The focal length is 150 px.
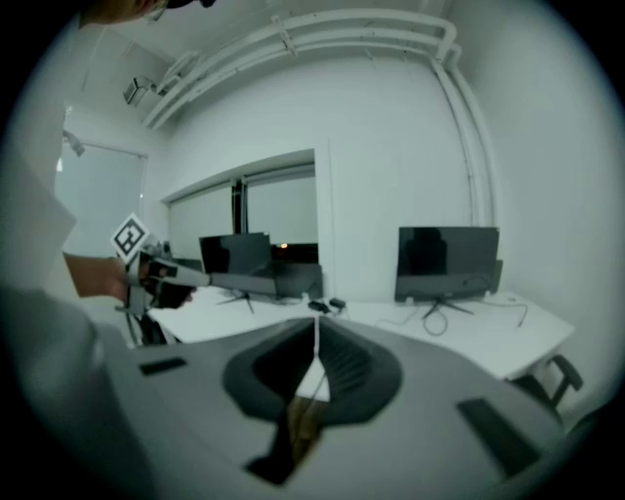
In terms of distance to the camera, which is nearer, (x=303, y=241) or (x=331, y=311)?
(x=331, y=311)

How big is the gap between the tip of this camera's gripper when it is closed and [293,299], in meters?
0.894

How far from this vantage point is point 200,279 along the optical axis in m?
0.211

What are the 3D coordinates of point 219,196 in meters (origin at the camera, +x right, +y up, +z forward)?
(-0.973, 0.511, 1.277)

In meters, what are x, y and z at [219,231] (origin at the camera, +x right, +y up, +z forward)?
(-0.966, 0.156, 1.306)

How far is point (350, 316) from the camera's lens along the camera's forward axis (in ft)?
2.354

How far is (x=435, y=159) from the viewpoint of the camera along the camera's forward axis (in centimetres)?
72.8

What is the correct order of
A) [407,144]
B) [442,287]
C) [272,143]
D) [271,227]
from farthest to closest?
1. [271,227]
2. [272,143]
3. [407,144]
4. [442,287]

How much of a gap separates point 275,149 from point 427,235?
110.4 centimetres

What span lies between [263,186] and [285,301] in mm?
975

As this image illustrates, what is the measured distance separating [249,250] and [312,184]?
0.705m

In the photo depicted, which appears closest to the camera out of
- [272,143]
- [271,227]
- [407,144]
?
[407,144]

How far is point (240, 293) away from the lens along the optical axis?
971 millimetres

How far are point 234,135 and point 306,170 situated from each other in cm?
75.5

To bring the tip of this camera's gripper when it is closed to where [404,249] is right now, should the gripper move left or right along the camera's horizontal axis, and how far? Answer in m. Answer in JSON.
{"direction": "right", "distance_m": 0.422}

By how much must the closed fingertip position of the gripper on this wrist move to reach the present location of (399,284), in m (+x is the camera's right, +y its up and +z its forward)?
(0.425, -0.132, 0.560)

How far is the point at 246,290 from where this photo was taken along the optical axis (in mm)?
829

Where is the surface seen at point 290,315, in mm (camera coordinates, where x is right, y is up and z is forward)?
(-140, -372, 751)

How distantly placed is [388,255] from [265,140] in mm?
1225

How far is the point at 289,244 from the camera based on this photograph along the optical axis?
1.188m

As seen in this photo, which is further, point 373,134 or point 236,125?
point 236,125

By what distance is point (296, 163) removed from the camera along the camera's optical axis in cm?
107.8

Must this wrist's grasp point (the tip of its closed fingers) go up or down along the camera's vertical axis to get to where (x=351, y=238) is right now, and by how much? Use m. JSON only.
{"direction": "up", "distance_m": 0.108}

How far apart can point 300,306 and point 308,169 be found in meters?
1.000

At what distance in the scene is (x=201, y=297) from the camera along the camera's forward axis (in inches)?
36.93

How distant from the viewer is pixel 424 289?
63.5cm

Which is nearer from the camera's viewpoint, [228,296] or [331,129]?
[331,129]
